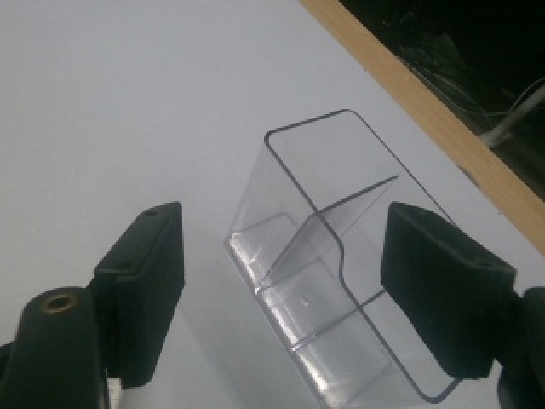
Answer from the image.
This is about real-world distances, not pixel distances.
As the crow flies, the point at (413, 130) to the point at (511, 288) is 33.7 centimetres.
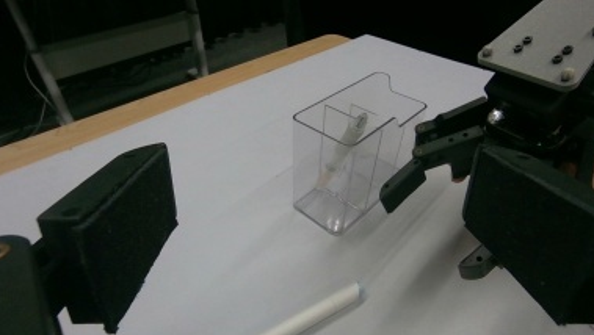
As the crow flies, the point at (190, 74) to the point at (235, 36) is 73.2 centimetres.
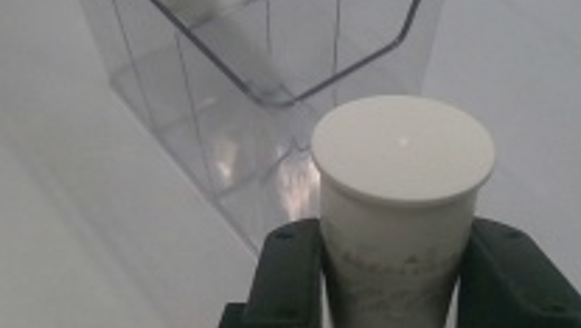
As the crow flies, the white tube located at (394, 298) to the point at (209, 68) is 9.6 centimetres.
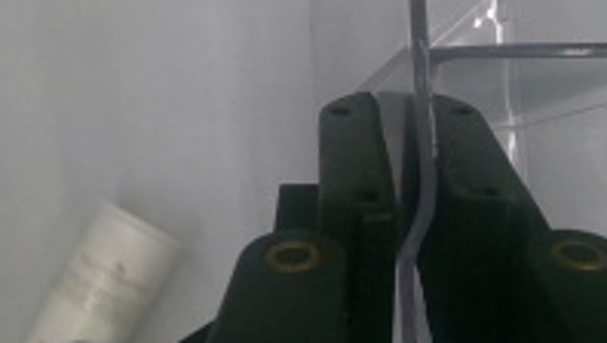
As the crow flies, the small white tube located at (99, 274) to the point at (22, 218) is 3.6 centimetres.
